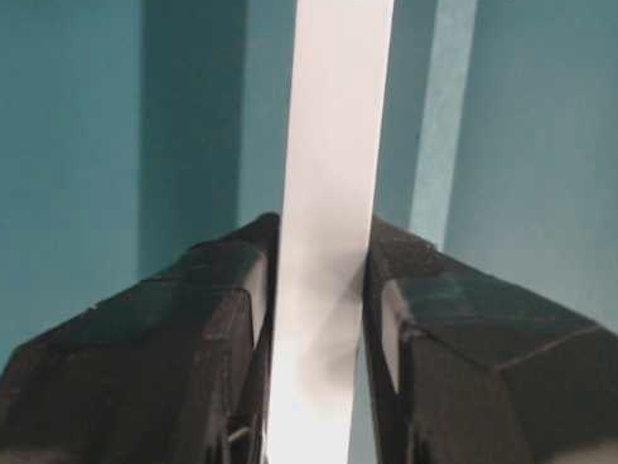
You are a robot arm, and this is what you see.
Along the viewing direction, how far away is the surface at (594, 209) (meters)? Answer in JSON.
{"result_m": 0.256}

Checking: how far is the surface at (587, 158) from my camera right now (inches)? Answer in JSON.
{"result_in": 9.8}

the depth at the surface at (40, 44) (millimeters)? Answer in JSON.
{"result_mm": 238}

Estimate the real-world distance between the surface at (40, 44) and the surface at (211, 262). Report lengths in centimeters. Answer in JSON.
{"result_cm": 14.3}

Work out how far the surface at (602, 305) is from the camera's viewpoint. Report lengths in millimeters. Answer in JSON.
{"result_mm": 267}

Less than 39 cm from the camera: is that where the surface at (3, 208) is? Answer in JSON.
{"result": true}

